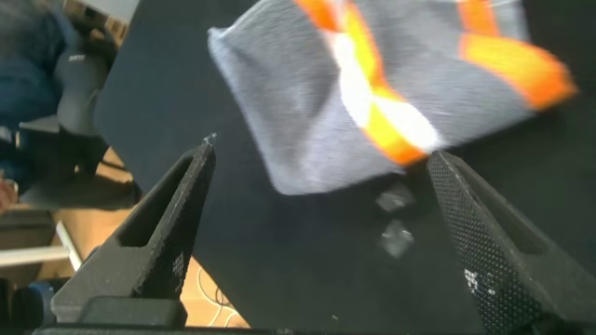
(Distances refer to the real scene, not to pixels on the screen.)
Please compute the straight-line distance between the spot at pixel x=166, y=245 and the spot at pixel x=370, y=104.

6.9 inches

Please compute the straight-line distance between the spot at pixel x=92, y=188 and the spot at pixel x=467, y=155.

48.3 inches

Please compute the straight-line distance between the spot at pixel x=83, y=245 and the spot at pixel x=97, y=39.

57.0 inches

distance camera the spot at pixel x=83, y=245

74.6 inches

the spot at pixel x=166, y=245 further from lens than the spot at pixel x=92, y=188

no

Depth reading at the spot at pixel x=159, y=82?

18.7 inches

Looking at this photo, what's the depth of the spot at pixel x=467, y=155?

9.6 inches

